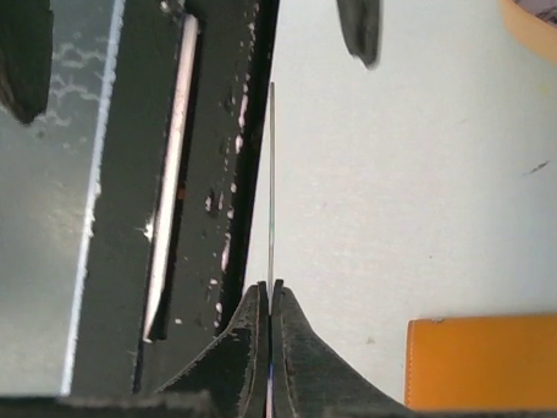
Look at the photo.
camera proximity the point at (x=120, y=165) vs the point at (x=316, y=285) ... point at (x=316, y=285)
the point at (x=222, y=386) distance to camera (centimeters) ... 8
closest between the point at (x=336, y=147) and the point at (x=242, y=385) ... point at (x=242, y=385)
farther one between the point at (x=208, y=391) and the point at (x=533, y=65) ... point at (x=533, y=65)
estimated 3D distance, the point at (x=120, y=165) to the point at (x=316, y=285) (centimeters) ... 18
